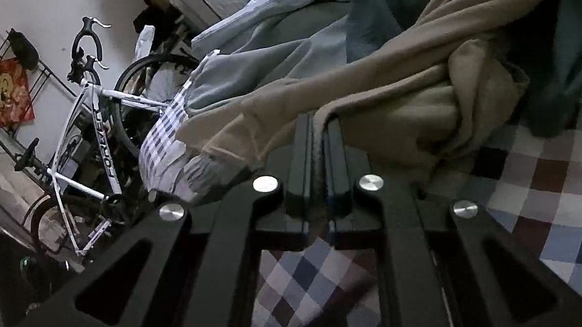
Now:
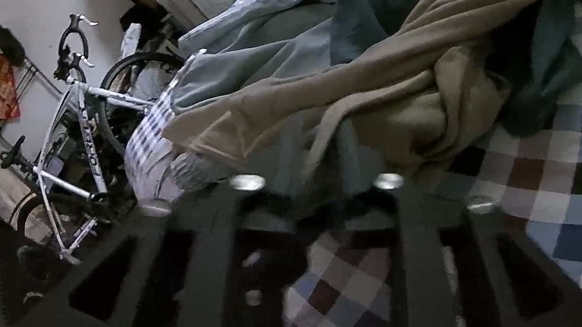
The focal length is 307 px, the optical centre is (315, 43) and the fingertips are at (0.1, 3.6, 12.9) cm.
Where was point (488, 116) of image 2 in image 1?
[504, 111]
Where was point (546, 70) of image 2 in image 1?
[569, 68]
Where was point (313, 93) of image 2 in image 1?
[322, 92]
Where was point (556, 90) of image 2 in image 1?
[580, 88]
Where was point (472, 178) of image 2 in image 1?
[494, 181]
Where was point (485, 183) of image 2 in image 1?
[507, 186]
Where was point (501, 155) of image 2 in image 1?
[525, 156]
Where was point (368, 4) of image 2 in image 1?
[384, 1]
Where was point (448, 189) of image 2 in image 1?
[469, 193]
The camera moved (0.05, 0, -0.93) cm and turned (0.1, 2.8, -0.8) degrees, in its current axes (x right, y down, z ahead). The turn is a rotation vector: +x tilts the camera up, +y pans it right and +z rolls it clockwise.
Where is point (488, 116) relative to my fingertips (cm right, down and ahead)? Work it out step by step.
Same point in image 1: (504, 111)
Lens distortion: too large to triangulate
Estimated depth ≈ 17.4 cm
Right of the camera ≈ 11.4 cm
Down from the camera ≈ 4.8 cm
From the fingertips = (right, down, depth) - fingertips = (11.4, 4.8, 17.4) - (0.1, 3.6, 12.9) = (11.3, 1.2, 4.5) cm
Would the fingertips close on that exact spot? no
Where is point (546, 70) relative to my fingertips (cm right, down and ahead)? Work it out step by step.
Same point in image 1: (569, 68)
Lens distortion: too large to triangulate
Estimated depth ≈ 17.2 cm
Right of the camera ≈ 16.4 cm
Down from the camera ≈ 2.0 cm
From the fingertips = (right, down, depth) - fingertips = (16.4, 2.0, 17.2) - (0.1, 3.6, 12.9) = (16.3, -1.6, 4.3) cm
Would the fingertips close on that exact spot? no
